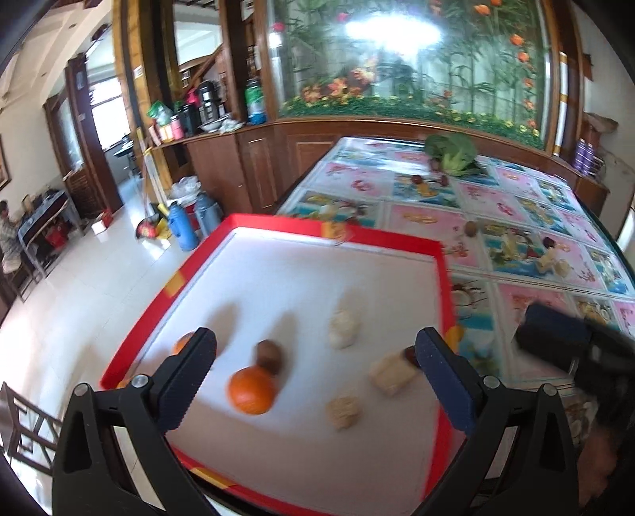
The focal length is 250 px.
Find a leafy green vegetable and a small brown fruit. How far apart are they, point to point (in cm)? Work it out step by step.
Leafy green vegetable: pixel (453, 152), depth ≈ 42.7 cm
Small brown fruit: pixel (271, 357), depth ≈ 15.8 cm
Gap in the image plane ≈ 44.4 cm
Depth gap = 42.7 − 15.8 = 26.9 cm
Straight-line distance = √(gap in the image plane² + depth gap²) = √(44.4² + 26.9²) = 51.9 cm
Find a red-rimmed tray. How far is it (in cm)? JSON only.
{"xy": [396, 239], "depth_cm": 25.3}
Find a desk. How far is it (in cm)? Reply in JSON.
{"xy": [492, 206], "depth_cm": 35.7}
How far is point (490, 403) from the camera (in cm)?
5.0
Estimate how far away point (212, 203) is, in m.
1.483
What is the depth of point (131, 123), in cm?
133.6
